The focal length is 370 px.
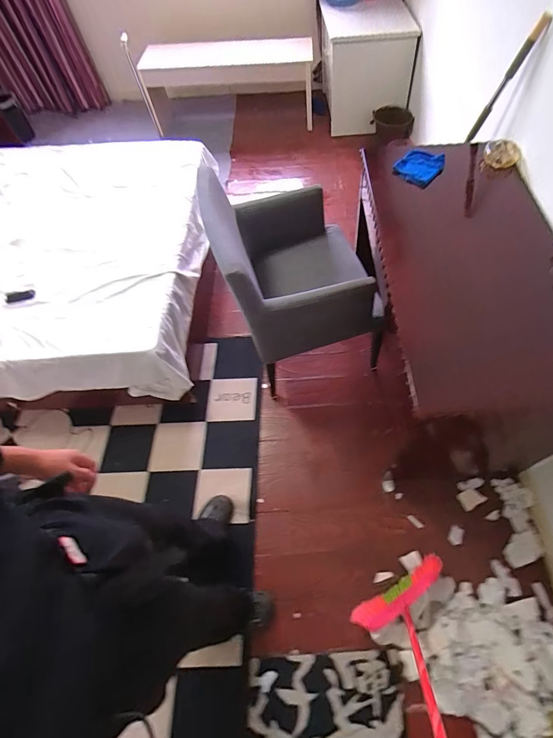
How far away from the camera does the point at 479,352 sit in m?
1.888

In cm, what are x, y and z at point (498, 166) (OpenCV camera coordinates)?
(86.1, -78.6, 130.9)

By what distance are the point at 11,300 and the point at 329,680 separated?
6.078 ft

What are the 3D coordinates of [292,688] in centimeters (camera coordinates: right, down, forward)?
(6.5, 102.1, 124.9)

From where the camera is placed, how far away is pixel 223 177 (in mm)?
2627

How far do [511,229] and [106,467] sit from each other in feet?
6.842

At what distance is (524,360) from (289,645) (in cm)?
158.9

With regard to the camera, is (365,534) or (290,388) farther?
(290,388)

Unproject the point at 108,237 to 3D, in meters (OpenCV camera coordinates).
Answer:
(-0.773, -0.632, 1.811)

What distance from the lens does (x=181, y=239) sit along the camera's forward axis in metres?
1.748

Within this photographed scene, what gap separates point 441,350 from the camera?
2.020 m

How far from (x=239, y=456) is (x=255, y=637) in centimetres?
63.2

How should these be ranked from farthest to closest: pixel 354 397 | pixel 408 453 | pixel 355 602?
pixel 354 397
pixel 408 453
pixel 355 602

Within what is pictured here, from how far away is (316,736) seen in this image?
1.194 meters

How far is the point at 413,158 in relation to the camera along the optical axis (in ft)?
4.503

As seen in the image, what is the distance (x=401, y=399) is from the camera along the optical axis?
1645 mm

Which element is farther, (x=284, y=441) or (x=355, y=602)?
(x=284, y=441)

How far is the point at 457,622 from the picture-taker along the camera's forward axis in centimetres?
125.8

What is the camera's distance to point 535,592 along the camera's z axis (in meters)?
1.279

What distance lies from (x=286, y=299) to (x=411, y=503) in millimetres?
960

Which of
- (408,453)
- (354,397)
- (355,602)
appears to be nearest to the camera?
(355,602)

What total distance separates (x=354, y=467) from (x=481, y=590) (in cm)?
61.2
